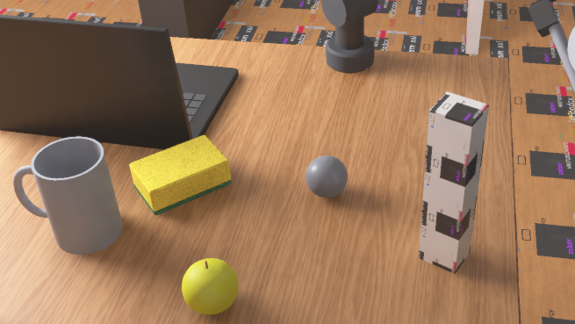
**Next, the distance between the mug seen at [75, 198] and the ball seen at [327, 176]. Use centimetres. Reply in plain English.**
Straight line: 29.2 cm.

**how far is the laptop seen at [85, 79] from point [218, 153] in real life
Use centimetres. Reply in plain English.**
Best guess: 20.0 cm.

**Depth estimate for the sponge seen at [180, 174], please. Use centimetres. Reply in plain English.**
Roughly 92.3 cm from the viewpoint.

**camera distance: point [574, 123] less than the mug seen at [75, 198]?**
no

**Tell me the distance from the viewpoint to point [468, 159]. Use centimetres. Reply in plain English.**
About 71.8 cm from the camera.

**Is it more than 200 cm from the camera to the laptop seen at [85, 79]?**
no

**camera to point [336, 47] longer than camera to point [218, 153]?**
yes

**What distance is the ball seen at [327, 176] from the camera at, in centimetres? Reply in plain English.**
The depth is 89.7 cm.

